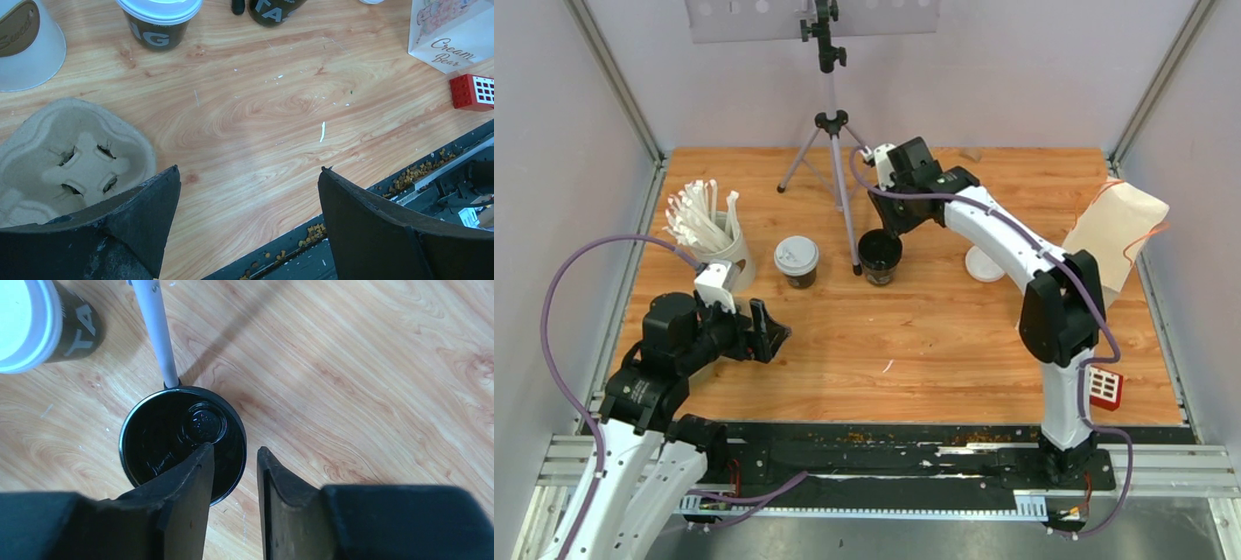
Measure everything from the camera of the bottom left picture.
Relative to the end effector, the glossy open black cup located at <157, 443> falls on the left.
The pot handle located at <157, 332> sits 3.5 in from the gripper's fingertips.
The forward offset of the glossy open black cup located at <157, 443> from the gripper's fingertips along the tool axis is 1.5 in.
